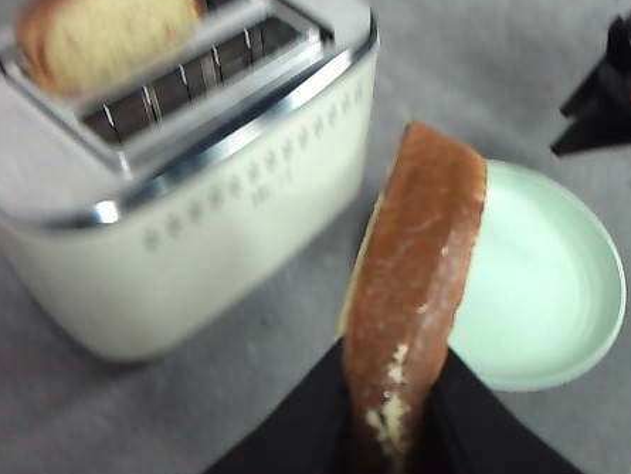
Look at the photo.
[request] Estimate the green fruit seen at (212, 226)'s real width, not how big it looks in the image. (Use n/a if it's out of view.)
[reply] n/a
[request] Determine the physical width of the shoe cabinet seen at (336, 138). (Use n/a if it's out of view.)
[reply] n/a
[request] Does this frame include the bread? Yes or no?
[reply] Yes.
